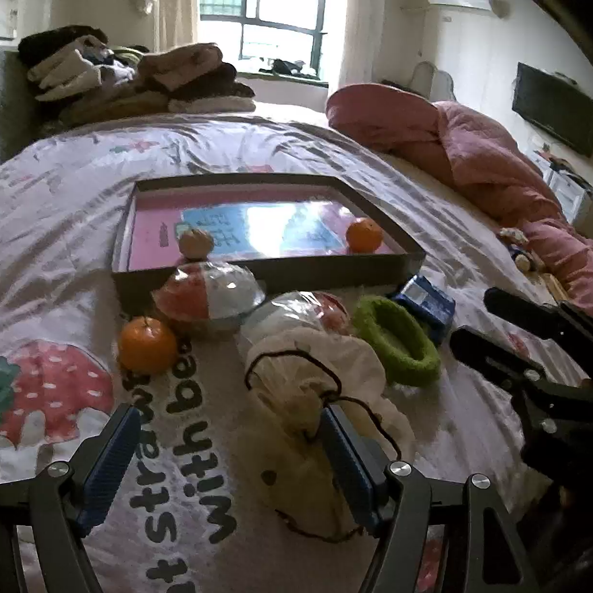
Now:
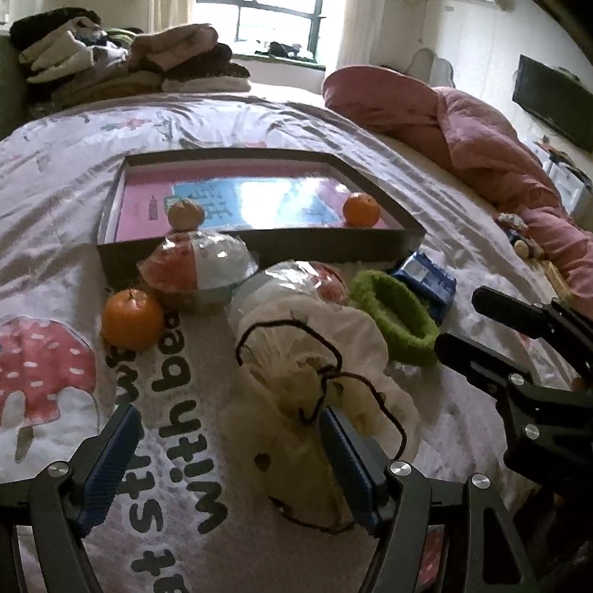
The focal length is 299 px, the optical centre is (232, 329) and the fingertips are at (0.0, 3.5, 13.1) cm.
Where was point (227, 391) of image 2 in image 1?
[236, 413]
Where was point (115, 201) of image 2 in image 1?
[126, 228]
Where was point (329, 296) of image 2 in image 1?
[331, 326]
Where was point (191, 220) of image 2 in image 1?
[201, 249]
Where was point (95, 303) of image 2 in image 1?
[111, 328]
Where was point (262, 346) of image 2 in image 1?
[269, 373]
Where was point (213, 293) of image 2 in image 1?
[223, 321]
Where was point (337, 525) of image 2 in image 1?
[338, 534]
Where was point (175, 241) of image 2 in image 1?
[187, 271]
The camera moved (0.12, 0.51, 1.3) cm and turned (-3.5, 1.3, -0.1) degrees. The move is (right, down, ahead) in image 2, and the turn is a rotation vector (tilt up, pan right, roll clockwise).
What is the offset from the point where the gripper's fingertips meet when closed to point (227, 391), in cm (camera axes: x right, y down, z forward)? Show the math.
Same point in image 1: (236, 413)
Lens distortion: small
Corrected for the turn = (236, 413) rotated by (3.5, -1.3, 0.1) degrees = (229, 394)
Disparity in y = 394 - 391 = 3 px, too small to triangulate
Estimated depth ~ 16.4 cm
Right of the camera = (x - centre x) * depth / focal length = (227 - 232) * 16.4 / 299 = -0.3 cm
Down from the camera = (y - centre y) * depth / focal length = (391 - 329) * 16.4 / 299 = 3.4 cm
From the fingertips = (right, down, depth) - fingertips = (-0.3, 3.4, 16.4) - (0.0, 3.5, 13.1) = (-0.3, -0.1, 3.3) cm
Would the fingertips close on that exact spot? no
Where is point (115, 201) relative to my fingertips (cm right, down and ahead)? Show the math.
Same point in image 1: (126, 228)
Lens distortion: too large to triangulate
Estimated depth ~ 26.5 cm
Right of the camera ~ -11.9 cm
Down from the camera ~ -12.9 cm
From the fingertips = (right, down, depth) - fingertips = (-11.9, -12.9, 26.5) - (0.0, 3.5, 13.1) = (-11.9, -16.4, 13.4) cm
Would the fingertips close on that exact spot? no
